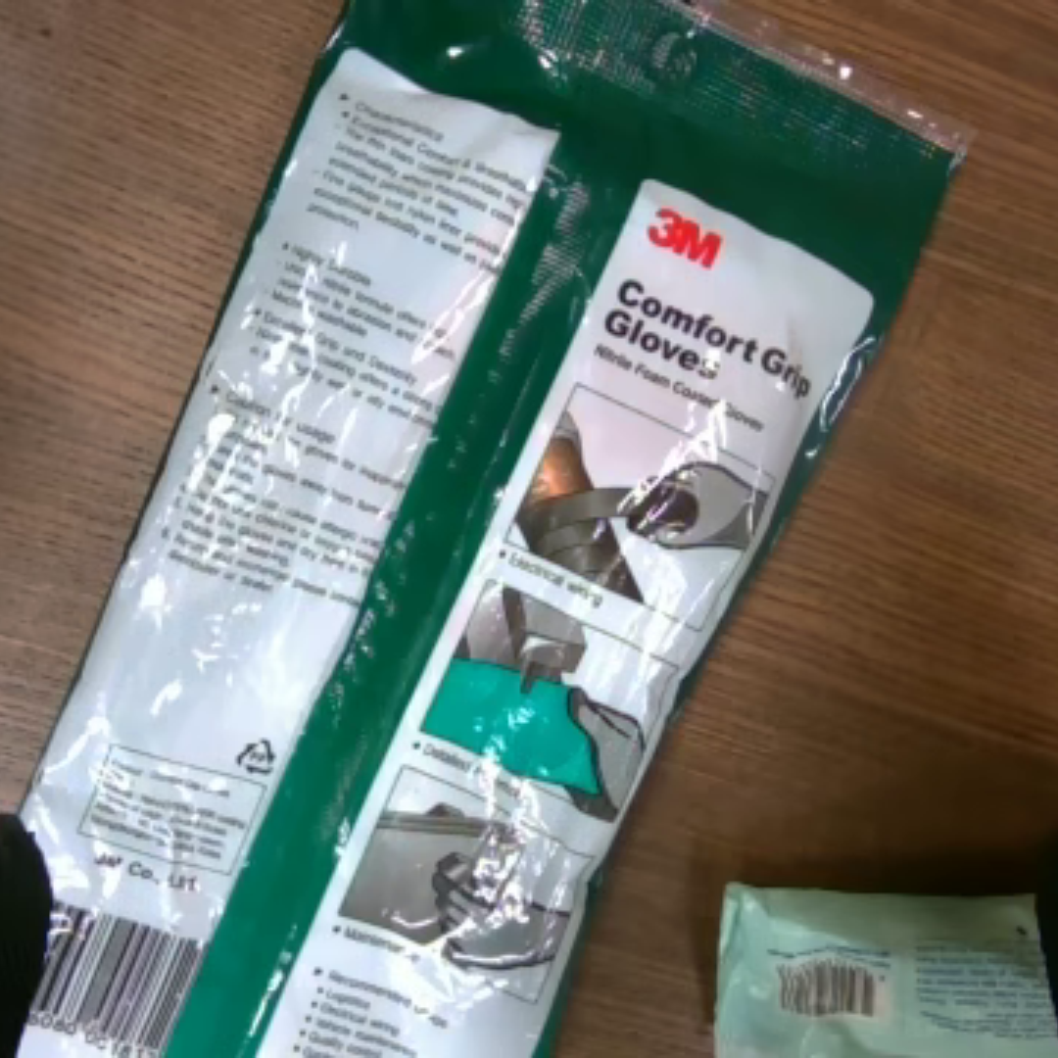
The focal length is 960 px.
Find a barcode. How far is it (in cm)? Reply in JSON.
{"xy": [827, 985], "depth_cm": 22.8}
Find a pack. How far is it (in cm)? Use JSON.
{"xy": [606, 195], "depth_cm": 20.7}
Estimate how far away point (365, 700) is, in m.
0.213
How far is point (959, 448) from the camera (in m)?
0.233
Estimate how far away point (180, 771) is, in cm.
21.1
